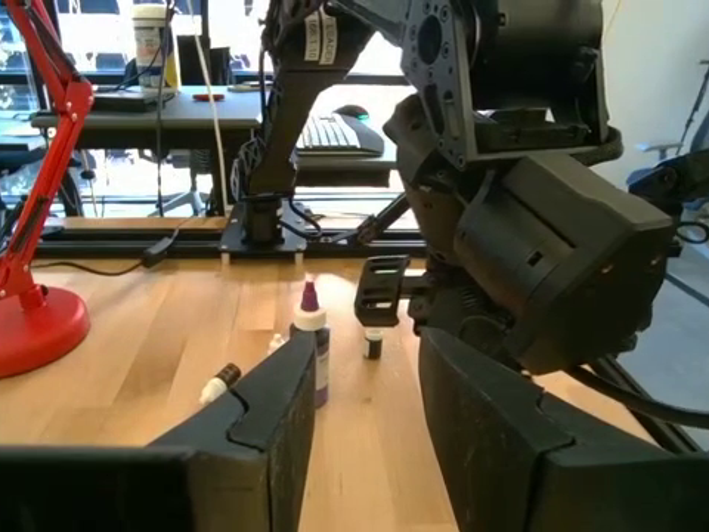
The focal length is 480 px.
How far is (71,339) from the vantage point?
0.489 meters

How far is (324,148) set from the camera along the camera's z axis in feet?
4.100

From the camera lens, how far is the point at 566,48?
0.701 ft

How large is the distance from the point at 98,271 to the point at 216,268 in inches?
6.65

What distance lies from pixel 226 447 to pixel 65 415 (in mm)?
430

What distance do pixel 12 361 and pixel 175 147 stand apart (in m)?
0.789

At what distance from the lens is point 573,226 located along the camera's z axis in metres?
0.189

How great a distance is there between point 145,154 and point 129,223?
0.388 m

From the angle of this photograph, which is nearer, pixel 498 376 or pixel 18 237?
pixel 498 376

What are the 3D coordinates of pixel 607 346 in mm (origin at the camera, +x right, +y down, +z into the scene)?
(111, 36, 220)

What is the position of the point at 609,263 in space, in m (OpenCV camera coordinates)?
(0.092, -0.001, 0.181)

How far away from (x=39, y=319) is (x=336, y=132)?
3.335 ft

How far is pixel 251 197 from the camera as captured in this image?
67.3 cm

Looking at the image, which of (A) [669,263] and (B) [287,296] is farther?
(A) [669,263]

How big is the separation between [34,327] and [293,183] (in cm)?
36.2

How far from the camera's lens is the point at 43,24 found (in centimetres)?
48.5

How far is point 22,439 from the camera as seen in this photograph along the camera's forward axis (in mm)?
370

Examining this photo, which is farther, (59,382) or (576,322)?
(59,382)

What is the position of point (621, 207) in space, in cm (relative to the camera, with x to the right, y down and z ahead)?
(9.7, -2.1, 18.4)

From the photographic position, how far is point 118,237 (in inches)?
30.17

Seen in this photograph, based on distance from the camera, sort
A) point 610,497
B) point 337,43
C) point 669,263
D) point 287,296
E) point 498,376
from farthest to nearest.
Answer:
point 669,263
point 287,296
point 337,43
point 498,376
point 610,497

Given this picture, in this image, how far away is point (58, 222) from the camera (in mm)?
800

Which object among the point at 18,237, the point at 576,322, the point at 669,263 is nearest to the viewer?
the point at 576,322
